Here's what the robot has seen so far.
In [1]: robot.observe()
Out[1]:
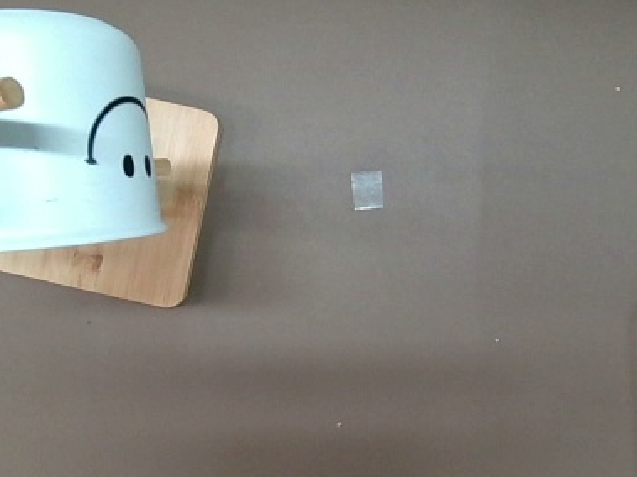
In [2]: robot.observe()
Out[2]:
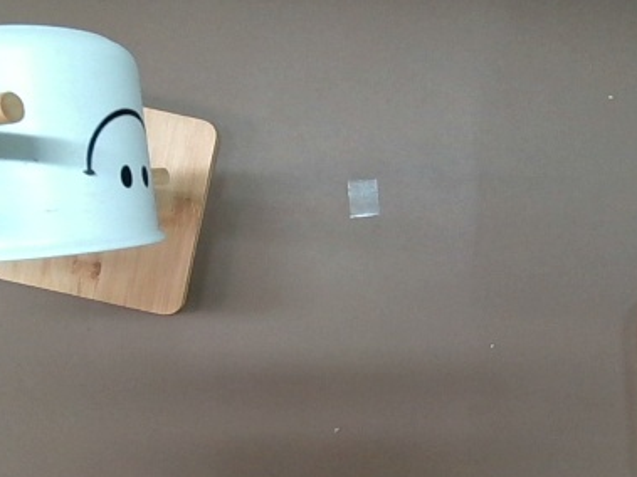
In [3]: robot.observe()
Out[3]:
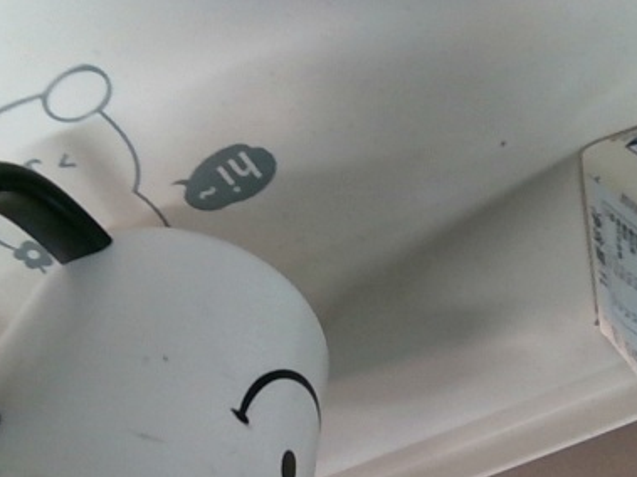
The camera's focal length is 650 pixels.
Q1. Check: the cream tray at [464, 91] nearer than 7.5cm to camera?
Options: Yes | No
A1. No

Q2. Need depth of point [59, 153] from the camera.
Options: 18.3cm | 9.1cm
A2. 18.3cm

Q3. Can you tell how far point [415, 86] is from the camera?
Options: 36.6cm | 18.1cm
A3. 18.1cm

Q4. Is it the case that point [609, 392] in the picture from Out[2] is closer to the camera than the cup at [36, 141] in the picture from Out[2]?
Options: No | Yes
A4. No

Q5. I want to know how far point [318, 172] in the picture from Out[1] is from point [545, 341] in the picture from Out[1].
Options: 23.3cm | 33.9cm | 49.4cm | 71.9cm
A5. 23.3cm

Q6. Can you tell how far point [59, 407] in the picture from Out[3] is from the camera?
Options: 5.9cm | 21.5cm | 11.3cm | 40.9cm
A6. 11.3cm

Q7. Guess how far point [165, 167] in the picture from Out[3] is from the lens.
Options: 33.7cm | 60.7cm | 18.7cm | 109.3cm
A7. 18.7cm

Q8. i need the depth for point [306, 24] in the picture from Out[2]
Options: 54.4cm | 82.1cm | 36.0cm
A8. 54.4cm

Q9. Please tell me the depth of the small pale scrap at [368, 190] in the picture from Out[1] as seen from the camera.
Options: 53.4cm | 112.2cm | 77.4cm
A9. 53.4cm

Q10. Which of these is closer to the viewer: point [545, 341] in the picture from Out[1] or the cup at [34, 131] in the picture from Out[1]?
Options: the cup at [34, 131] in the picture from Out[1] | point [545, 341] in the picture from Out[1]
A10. the cup at [34, 131] in the picture from Out[1]

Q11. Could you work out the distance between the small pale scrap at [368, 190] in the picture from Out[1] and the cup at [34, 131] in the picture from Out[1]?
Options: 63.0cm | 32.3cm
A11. 32.3cm

